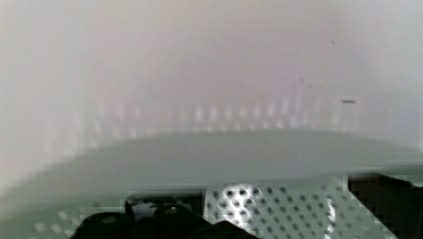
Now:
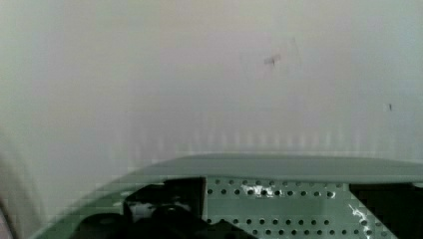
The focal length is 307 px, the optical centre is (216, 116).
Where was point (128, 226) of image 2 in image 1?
on the gripper
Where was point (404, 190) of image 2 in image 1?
on the gripper
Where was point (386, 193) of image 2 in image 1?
on the gripper
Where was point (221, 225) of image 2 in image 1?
on the gripper
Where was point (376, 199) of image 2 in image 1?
on the gripper
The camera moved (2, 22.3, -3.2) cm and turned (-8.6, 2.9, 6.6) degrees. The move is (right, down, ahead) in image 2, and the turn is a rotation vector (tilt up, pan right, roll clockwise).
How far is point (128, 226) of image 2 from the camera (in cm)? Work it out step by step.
Match in image 1: it moves with the camera, so can't triangulate
Depth by eye ≈ 9.5 cm
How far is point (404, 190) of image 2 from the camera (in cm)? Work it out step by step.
Match in image 1: it moves with the camera, so can't triangulate
Depth by eye ≈ 12.9 cm
